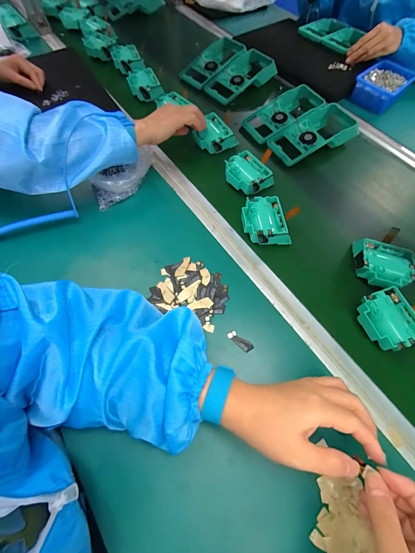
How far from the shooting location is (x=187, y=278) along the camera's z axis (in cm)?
41.4

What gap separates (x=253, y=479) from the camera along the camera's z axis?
333mm

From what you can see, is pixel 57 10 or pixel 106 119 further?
pixel 57 10

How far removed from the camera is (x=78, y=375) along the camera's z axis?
0.951 feet

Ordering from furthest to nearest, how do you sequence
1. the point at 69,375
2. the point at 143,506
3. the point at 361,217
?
the point at 361,217 → the point at 143,506 → the point at 69,375

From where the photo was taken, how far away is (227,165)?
18.99 inches

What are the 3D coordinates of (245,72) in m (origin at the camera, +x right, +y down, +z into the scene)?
(0.102, -0.558, 0.688)

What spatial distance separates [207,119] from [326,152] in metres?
0.264

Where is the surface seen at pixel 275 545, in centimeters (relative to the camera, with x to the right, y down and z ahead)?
(6.9, 26.7, 31.8)

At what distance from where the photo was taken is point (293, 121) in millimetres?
556

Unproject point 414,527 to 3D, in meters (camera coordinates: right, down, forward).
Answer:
(0.178, 0.212, 0.269)

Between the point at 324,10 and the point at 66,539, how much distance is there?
4.170 feet

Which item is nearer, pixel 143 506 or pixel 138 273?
pixel 143 506

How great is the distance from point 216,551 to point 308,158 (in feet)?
1.975

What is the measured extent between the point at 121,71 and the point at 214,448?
80.6cm

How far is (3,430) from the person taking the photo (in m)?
0.262

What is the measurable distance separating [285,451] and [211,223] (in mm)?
321

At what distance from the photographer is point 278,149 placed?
1.805 feet

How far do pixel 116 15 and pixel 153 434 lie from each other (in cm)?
113.8

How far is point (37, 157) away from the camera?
13.76 inches

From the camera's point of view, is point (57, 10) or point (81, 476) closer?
point (81, 476)

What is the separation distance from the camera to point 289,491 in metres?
0.330

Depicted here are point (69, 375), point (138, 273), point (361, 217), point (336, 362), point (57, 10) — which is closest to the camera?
point (69, 375)
